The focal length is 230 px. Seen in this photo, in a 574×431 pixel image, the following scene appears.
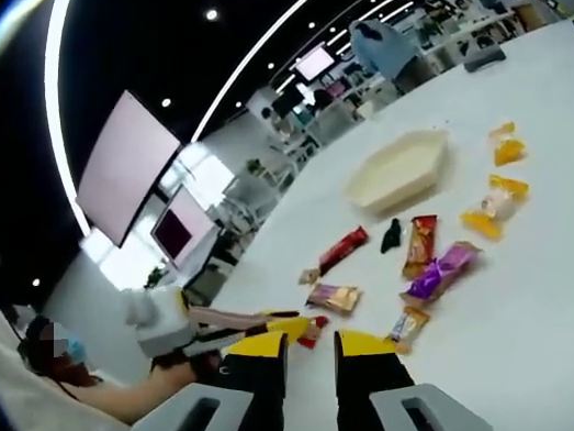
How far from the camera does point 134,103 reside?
0.631 m

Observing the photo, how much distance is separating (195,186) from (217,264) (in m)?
2.588

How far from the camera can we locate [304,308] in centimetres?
31.1

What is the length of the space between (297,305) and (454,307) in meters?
0.230

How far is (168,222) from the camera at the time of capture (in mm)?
926

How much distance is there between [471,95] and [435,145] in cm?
25.7

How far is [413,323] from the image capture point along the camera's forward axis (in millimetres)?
159

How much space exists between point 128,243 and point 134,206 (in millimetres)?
3585

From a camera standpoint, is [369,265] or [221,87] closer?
[369,265]

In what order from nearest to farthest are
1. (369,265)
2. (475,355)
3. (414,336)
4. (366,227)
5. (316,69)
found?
(475,355), (414,336), (369,265), (366,227), (316,69)

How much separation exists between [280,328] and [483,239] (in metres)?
0.218

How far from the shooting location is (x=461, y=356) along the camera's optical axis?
10.9 cm

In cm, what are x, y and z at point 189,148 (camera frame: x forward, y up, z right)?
(460.0, 143.8, -214.3)

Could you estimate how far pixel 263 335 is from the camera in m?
0.098

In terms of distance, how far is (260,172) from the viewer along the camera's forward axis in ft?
12.652

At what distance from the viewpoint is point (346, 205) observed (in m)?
0.465

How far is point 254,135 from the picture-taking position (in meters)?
5.362

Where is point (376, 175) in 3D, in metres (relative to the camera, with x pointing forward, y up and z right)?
(0.442, 0.083, 0.181)

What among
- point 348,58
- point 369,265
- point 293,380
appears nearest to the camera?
point 293,380

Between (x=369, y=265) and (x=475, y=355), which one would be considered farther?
(x=369, y=265)

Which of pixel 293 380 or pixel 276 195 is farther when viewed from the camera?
pixel 276 195

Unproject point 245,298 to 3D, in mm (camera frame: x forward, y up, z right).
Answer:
(499, -187, -98)

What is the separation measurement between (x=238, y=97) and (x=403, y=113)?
5.288 m
